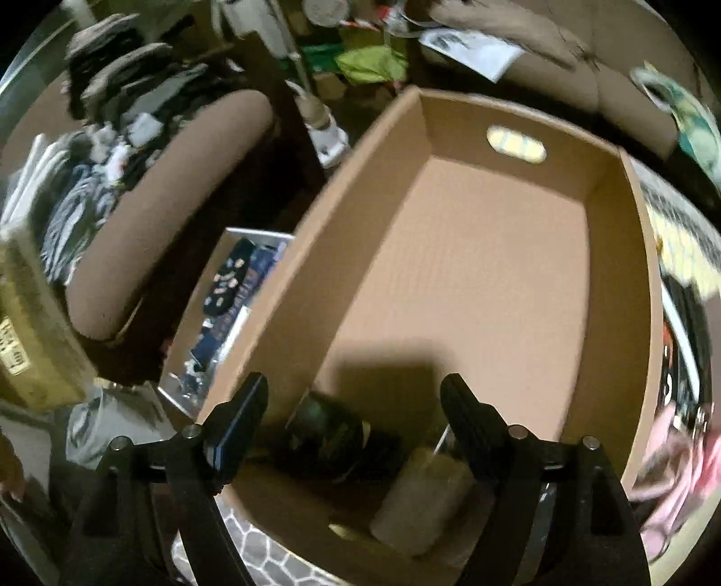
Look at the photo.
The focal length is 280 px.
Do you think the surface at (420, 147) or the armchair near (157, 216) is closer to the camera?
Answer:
The surface at (420, 147).
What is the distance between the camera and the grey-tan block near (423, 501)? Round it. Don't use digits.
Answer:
Thirteen centimetres.
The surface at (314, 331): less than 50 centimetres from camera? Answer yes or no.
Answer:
Yes.
